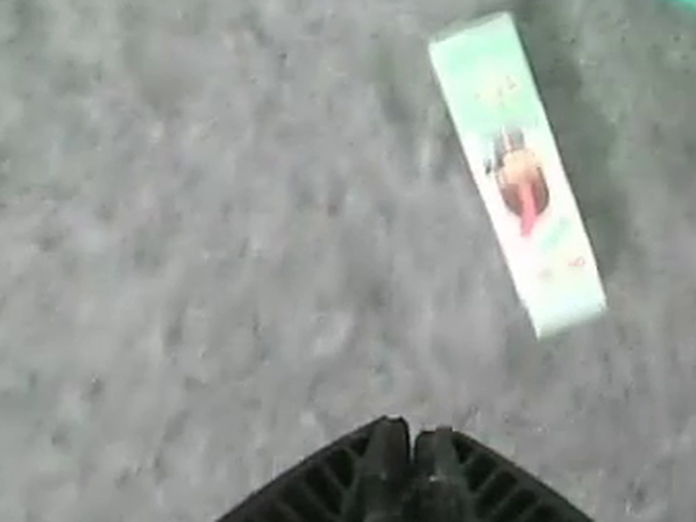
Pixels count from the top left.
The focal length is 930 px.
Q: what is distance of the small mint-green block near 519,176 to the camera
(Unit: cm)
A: About 19.1 centimeters
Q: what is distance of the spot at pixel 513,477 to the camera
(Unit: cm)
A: About 11.8 centimeters
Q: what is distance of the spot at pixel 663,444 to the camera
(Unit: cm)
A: About 20.5 centimeters
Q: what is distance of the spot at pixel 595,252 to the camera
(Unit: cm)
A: About 19.6 centimeters
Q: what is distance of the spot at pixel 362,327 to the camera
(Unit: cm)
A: About 20.5 centimeters
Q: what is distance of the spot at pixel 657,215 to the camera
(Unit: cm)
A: About 19.2 centimeters
